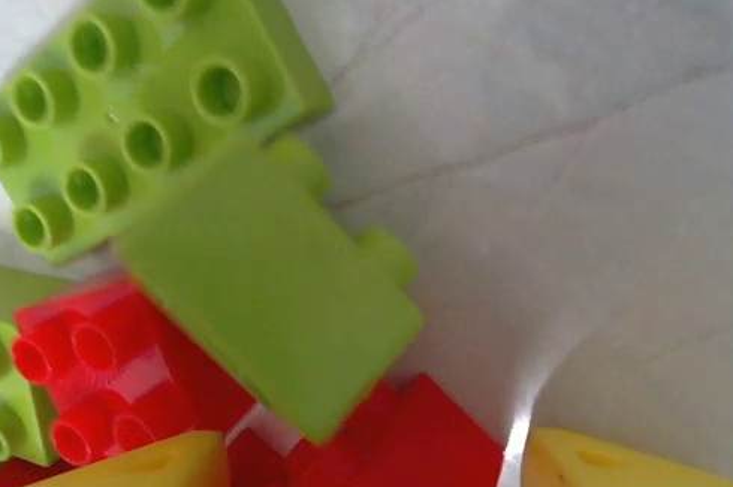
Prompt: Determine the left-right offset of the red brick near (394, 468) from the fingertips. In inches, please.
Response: right: 0.1 in

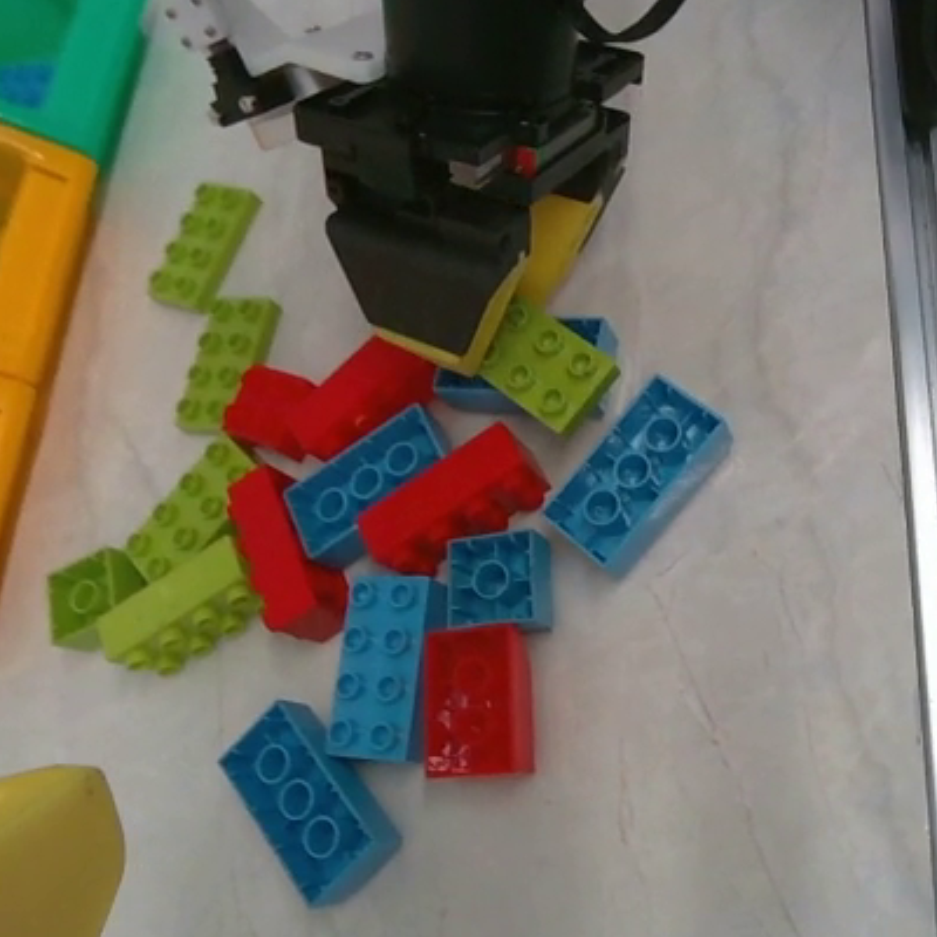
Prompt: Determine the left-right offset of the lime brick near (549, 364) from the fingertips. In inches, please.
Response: left: 0.3 in

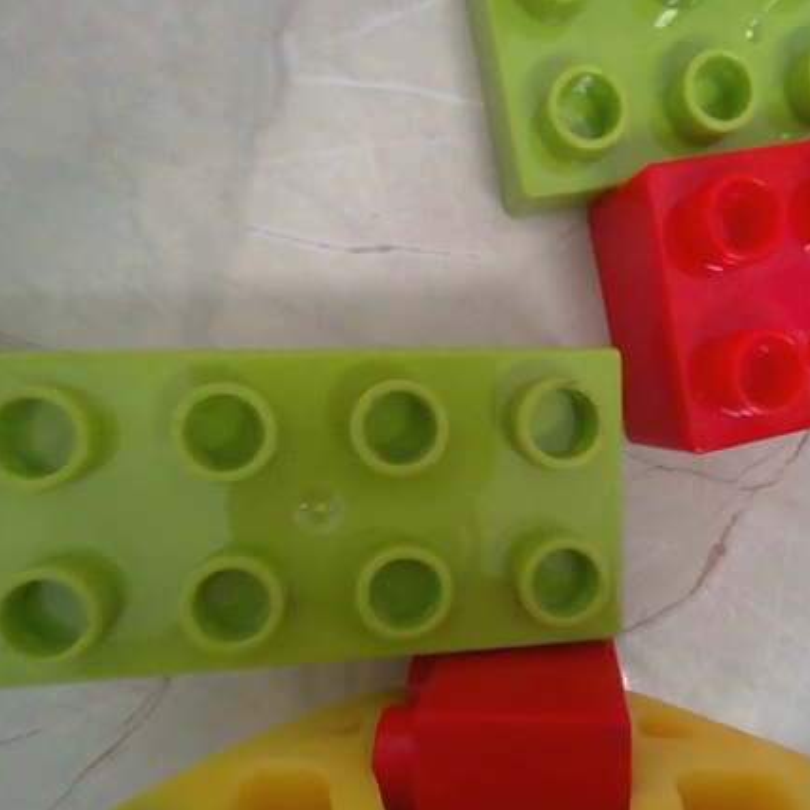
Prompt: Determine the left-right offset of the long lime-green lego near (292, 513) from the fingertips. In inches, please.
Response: left: 0.8 in

